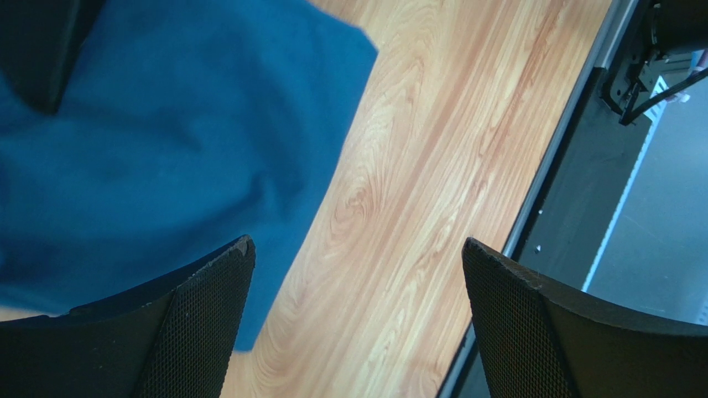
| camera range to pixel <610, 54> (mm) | 355 |
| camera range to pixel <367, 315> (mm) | 282 |
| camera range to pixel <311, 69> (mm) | 226 |
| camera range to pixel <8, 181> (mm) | 170 |
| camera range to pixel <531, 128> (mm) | 329 |
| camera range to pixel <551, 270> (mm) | 375 |
